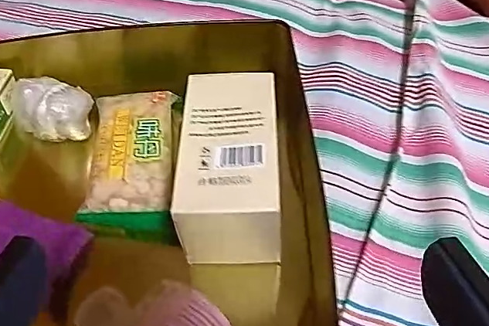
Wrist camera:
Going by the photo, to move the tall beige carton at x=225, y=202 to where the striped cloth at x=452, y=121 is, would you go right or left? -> Right.
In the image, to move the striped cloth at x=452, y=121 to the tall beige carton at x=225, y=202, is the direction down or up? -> Down.
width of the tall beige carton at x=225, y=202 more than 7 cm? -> No.
